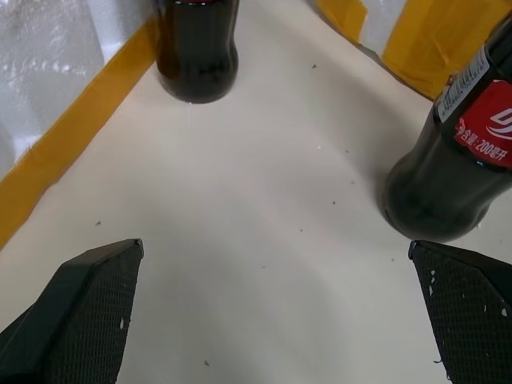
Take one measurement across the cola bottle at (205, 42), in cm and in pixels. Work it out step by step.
Physical size ≈ 4.6 cm
Edges: (158, 42), (233, 42)
Apparent size = 233 - 158 = 75 px
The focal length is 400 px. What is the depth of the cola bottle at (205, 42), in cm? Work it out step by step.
Distance = focal length · physical size / apparent size = 400 · 4.6 / 75 = 24.5 cm
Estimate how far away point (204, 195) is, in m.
0.229
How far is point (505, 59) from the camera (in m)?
0.143
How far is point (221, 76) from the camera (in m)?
0.258
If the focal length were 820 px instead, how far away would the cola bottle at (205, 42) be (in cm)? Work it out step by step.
Distance = focal length · physical size / apparent size = 820 · 4.6 / 75 = 50.3 cm
